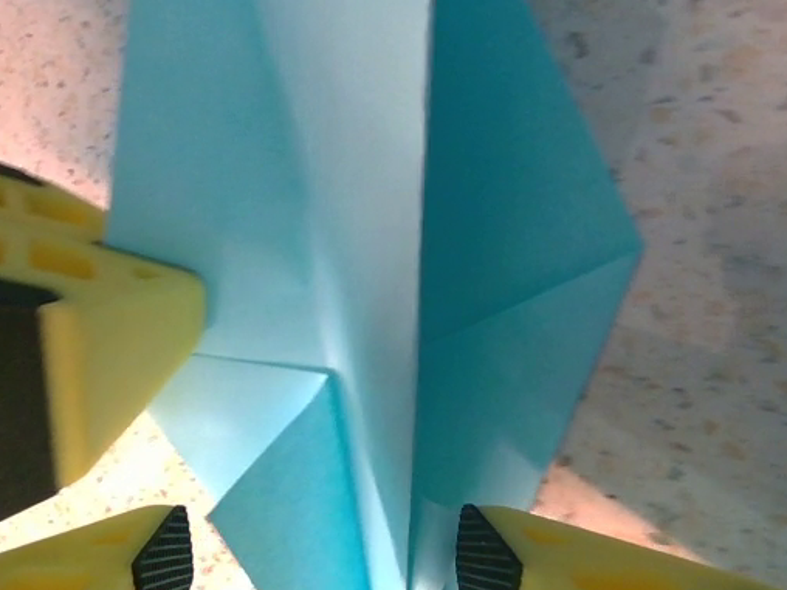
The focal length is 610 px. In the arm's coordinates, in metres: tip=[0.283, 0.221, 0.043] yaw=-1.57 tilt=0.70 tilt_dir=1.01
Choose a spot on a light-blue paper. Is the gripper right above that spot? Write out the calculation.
Light-blue paper: at (386, 373)
Where the gripper would land: (402, 482)
Error right in the picture ≈ -0.002 m
Error up in the picture ≈ 0.021 m
Picture right, in the arm's axes = (cos(yaw), sin(yaw)) = (cos(-1.57), sin(-1.57)) = (0.001, -1.000)
Picture up, in the arm's axes = (-sin(yaw), cos(yaw)) = (1.000, 0.001)
Move = error right · picture right + error up · picture up = -0.002 · (0.001, -1.000) + 0.021 · (1.000, 0.001) = (0.021, 0.002) m
New position = tip + move = (0.283, 0.221) + (0.021, 0.002) = (0.304, 0.223) m
Length of the move = √(0.021² + 0.002²) = 0.021 m
Lined up (within 0.02 m)? 0.021 ≥ 0.02, so no
